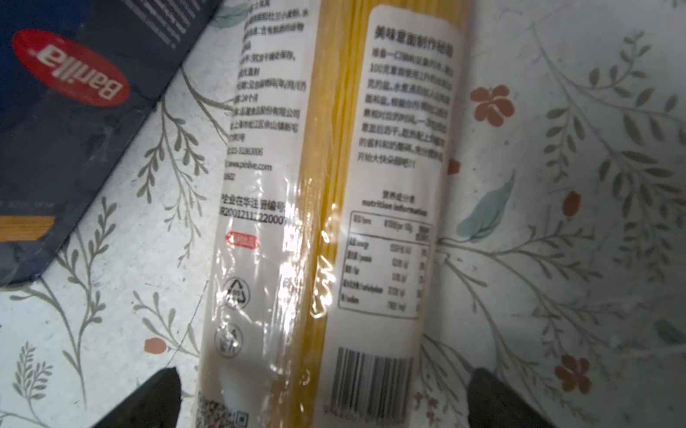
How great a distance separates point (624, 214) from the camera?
0.122m

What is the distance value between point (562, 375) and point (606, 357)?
0.057 ft

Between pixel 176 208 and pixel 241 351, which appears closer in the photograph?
pixel 241 351

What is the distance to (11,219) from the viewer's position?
0.317 ft

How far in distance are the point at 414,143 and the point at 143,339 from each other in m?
0.140

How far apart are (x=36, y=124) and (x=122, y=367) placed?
10.1 cm

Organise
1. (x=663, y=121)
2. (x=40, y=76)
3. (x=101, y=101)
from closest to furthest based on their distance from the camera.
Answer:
(x=40, y=76) < (x=101, y=101) < (x=663, y=121)

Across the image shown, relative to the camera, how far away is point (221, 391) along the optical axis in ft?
0.294

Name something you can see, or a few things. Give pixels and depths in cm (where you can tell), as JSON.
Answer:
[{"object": "wide rigatoni box", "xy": [33, 98], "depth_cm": 8.1}, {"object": "red-ended clear bag", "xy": [328, 165]}]

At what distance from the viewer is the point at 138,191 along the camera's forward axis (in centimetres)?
12.9

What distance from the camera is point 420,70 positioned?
9.9cm

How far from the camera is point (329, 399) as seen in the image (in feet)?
0.294

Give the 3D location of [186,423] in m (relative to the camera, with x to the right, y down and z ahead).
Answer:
(-0.070, 0.088, 0.126)

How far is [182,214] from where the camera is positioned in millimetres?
128

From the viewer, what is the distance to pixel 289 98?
0.097 metres

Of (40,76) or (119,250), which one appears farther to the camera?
(119,250)

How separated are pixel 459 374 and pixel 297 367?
71 millimetres

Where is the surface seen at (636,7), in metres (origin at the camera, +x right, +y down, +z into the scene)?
(0.114, -0.075, 0.124)
